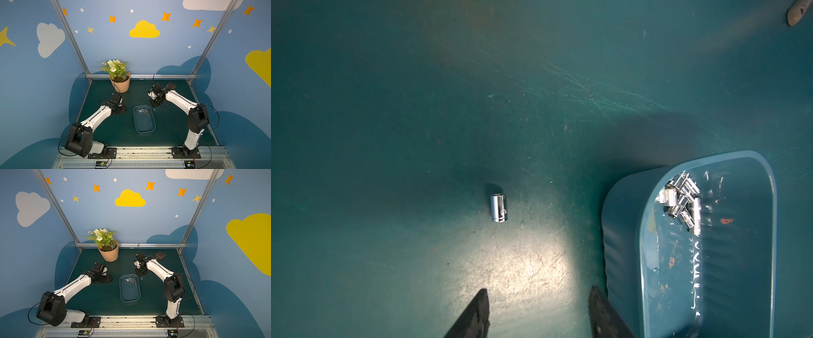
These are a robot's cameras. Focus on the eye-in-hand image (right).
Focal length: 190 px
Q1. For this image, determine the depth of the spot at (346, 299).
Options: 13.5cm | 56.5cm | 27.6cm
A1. 13.5cm

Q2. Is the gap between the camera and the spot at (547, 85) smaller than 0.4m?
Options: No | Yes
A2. Yes

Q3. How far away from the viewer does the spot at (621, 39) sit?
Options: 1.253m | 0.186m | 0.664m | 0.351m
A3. 0.186m

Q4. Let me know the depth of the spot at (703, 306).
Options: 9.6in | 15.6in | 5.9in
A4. 9.6in

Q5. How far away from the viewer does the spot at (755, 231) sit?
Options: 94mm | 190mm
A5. 190mm

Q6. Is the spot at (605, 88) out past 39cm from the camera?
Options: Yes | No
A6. No

